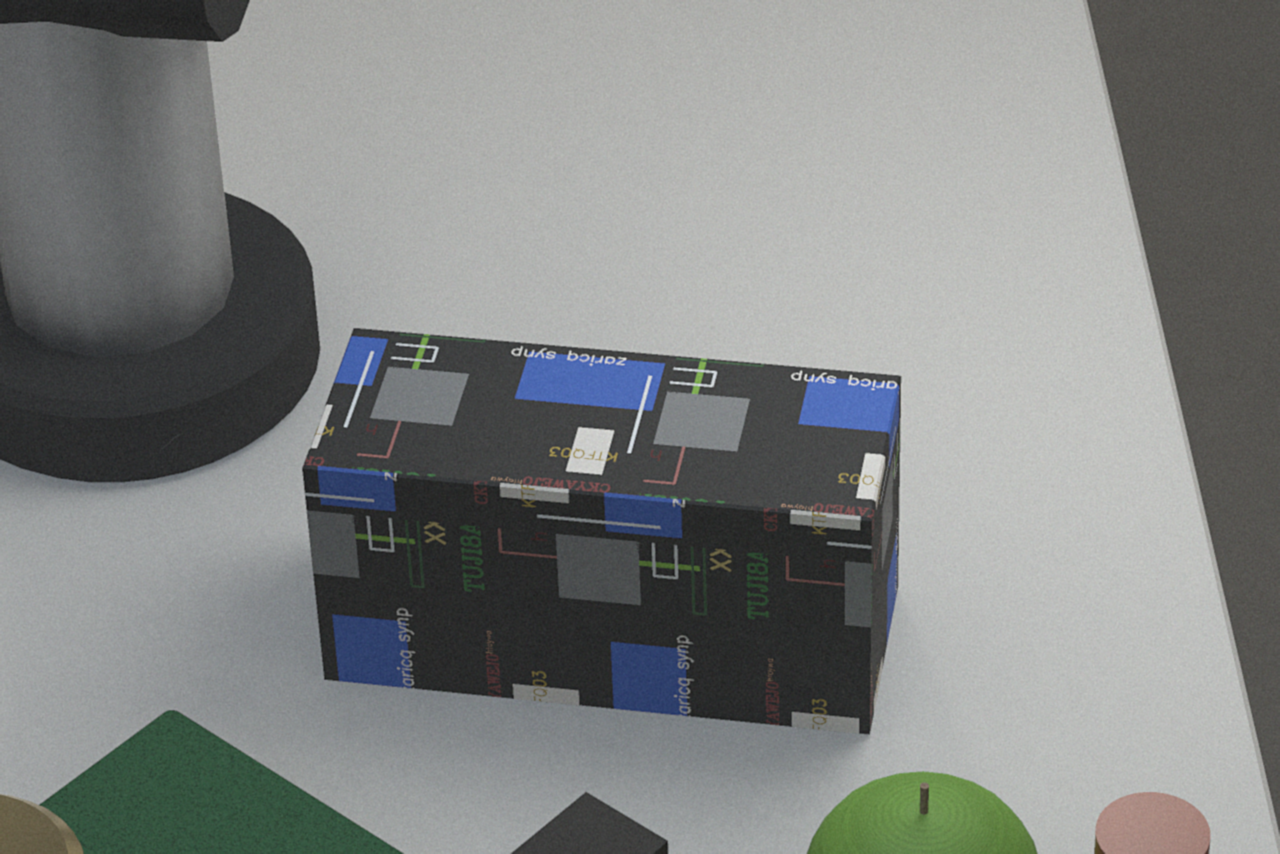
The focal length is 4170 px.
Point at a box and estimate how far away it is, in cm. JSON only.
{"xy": [607, 528], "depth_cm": 124.4}
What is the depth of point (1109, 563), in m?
1.34
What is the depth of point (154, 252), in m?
1.36
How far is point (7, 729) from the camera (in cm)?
129.3
